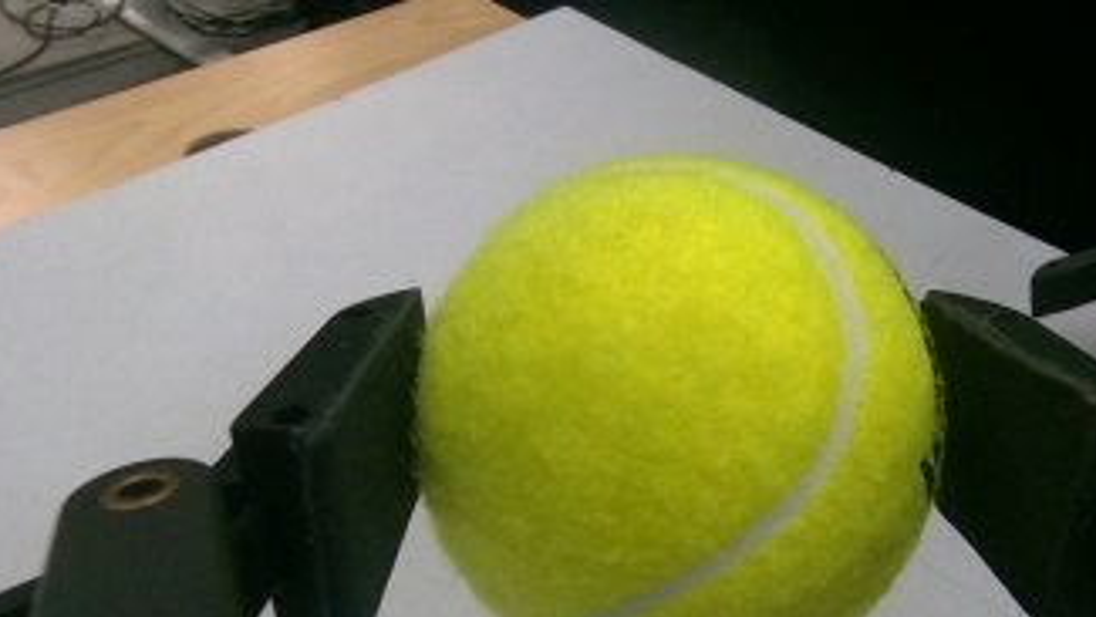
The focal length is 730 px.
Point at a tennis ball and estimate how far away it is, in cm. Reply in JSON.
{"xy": [676, 396], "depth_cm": 7.9}
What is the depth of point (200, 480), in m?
0.073
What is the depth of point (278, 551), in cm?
7.9
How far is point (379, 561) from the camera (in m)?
0.090
